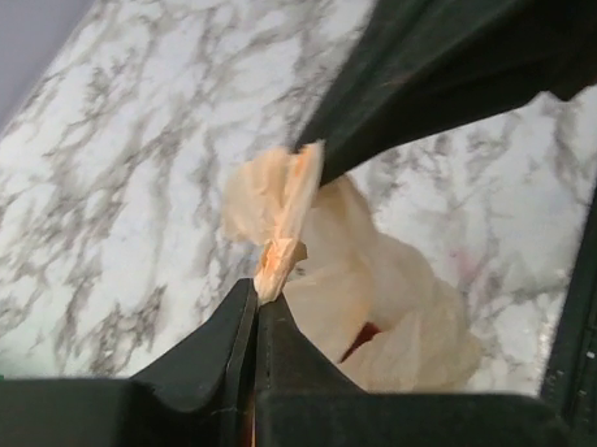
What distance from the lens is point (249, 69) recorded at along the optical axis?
659mm

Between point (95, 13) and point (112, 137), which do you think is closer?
point (112, 137)

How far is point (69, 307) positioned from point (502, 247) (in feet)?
1.524

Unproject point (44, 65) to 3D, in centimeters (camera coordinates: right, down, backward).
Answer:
(-36.5, -22.7, -71.8)

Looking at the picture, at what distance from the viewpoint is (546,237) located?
51.2 cm

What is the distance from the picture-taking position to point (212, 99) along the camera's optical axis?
2.121 feet

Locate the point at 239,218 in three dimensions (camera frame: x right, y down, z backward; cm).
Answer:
(-1.7, -0.1, -14.4)

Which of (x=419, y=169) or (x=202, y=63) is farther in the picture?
(x=202, y=63)

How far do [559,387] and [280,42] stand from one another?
20.03 inches

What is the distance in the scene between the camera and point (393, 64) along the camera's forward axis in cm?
12.7

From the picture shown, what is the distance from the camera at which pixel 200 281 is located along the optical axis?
0.544 metres

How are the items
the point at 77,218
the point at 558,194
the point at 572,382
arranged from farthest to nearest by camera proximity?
the point at 77,218 > the point at 558,194 > the point at 572,382

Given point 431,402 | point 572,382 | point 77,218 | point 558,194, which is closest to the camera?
point 431,402

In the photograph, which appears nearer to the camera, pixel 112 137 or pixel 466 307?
pixel 466 307

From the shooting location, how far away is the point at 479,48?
0.138 meters

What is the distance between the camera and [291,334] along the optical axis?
10.1 cm

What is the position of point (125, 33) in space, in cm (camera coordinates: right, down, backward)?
(-24.8, -27.3, -72.2)

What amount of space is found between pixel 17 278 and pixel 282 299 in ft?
1.827

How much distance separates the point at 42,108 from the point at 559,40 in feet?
2.292

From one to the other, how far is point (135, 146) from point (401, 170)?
326 mm

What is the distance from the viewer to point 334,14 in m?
0.676

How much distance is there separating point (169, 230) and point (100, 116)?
8.16 inches

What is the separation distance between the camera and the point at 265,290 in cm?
13.0
